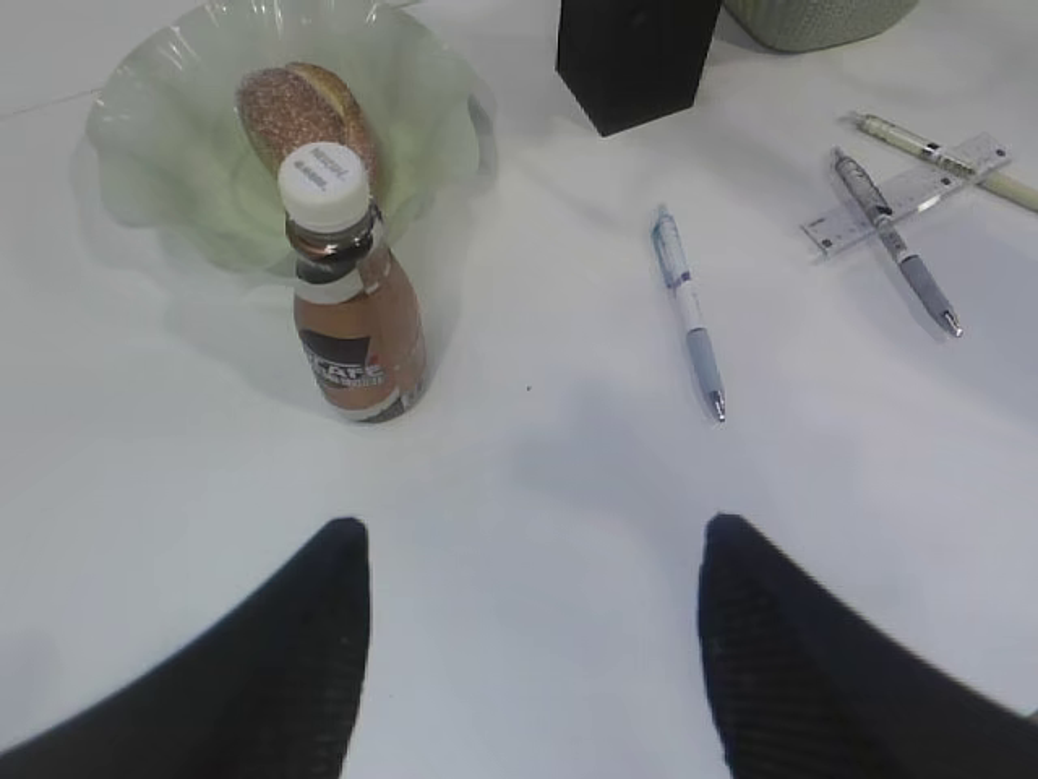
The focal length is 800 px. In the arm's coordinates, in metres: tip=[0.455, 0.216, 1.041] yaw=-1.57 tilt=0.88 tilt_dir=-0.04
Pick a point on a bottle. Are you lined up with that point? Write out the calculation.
Bottle: pixel (359, 317)
Where the gripper would land if lowered vertically: (494, 729)
Offset right in the image: about -0.064 m
Offset up in the image: about 0.152 m
Image right, in the arm's axes = (cos(yaw), sin(yaw)) = (cos(-1.57), sin(-1.57)) = (0.001, -1.000)
Image up, in the arm's axes = (-sin(yaw), cos(yaw)) = (1.000, 0.001)
Move = offset right * image right + offset up * image up = -0.064 * (0.001, -1.000) + 0.152 * (1.000, 0.001) = (0.152, 0.064) m
New position = tip + move = (0.455, 0.216) + (0.152, 0.064) = (0.607, 0.280) m
Distance to move = sqrt(0.152^2 + 0.064^2) = 0.165 m
Lined up (within 0.02 m)? 0.165 >= 0.02, so no
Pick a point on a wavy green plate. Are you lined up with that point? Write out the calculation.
Wavy green plate: pixel (182, 171)
Where the gripper would land if lowered vertically: (494, 729)
Offset right in the image: about -0.196 m
Offset up in the image: about 0.304 m
Image right, in the arm's axes = (cos(yaw), sin(yaw)) = (cos(-1.57), sin(-1.57)) = (0.001, -1.000)
Image up, in the arm's axes = (-sin(yaw), cos(yaw)) = (1.000, 0.001)
Move = offset right * image right + offset up * image up = -0.196 * (0.001, -1.000) + 0.304 * (1.000, 0.001) = (0.304, 0.196) m
New position = tip + move = (0.455, 0.216) + (0.304, 0.196) = (0.759, 0.412) m
Distance to move = sqrt(0.304^2 + 0.196^2) = 0.362 m
Lined up (within 0.02 m)? 0.362 >= 0.02, so no
